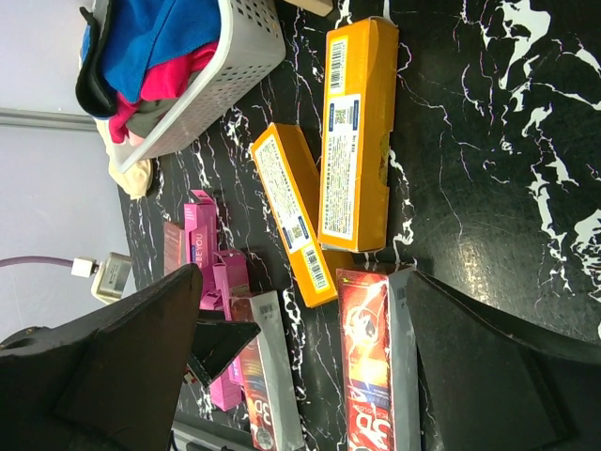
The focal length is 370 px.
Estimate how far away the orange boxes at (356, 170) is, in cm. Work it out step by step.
Actual size ≈ 18.5 cm
Endpoints: (353, 252), (363, 20)
Apparent size = √((363 - 353)² + (252 - 20)²) = 232 px
Depth = focal length · actual size / apparent size = 370 · 18.5 / 232 = 29.5 cm
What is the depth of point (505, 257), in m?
0.266
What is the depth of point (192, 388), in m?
0.673
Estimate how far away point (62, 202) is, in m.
0.832
